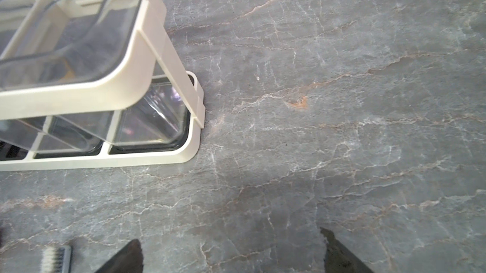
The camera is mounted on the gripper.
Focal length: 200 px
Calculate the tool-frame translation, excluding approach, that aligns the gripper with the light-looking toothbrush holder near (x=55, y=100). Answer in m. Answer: Move 0.083 meters left and 0.063 meters up.
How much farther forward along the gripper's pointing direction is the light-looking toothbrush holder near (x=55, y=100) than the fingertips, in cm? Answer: About 2.7 centimeters.
